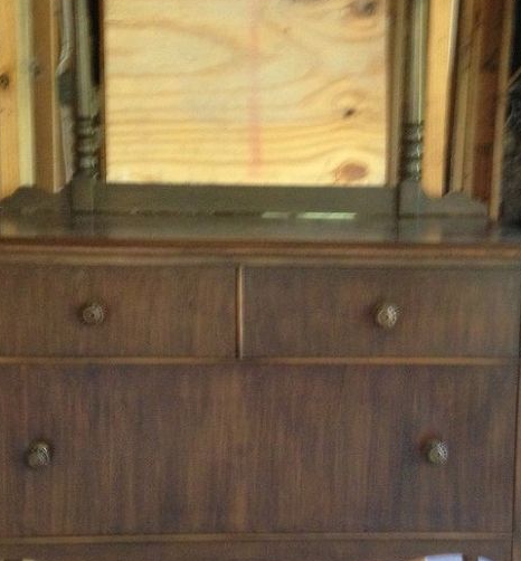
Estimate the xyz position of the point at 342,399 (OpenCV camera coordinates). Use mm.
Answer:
(134, 195, 1488)

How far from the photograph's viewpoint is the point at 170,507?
1499mm

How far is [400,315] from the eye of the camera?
1.47 meters

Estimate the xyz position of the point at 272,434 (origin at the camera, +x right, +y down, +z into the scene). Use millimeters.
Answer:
(19, 253, 1491)

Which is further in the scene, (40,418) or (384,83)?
(384,83)

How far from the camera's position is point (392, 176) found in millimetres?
1967

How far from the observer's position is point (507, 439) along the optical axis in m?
1.50

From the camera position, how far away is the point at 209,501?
1.50 m

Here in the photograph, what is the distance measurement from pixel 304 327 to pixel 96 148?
656mm

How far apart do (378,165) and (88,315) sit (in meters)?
0.75

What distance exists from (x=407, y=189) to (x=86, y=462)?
84 centimetres

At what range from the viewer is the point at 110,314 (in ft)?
4.73

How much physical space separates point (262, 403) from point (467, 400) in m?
0.34

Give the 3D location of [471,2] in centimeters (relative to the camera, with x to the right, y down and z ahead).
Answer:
(56, -74, 246)

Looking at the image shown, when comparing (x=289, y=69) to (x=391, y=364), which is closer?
(x=391, y=364)

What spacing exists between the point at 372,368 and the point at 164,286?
36 centimetres

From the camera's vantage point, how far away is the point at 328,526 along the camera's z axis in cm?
152

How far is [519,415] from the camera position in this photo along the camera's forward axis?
1496 millimetres

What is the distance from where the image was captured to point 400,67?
6.55 ft

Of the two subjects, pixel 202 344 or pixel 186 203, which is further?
pixel 186 203

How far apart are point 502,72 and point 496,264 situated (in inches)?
60.0
